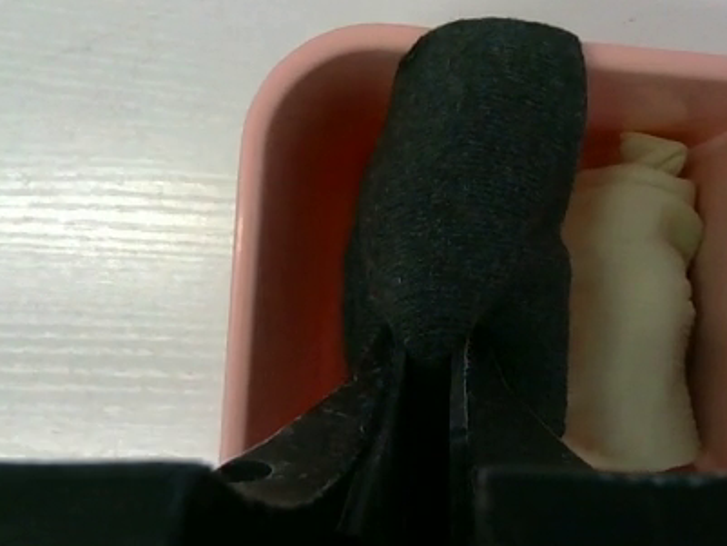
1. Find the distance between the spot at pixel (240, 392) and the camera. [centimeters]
15.6 centimeters
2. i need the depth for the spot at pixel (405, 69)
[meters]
0.147 meters
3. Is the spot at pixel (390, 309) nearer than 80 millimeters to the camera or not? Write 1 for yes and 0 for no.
0
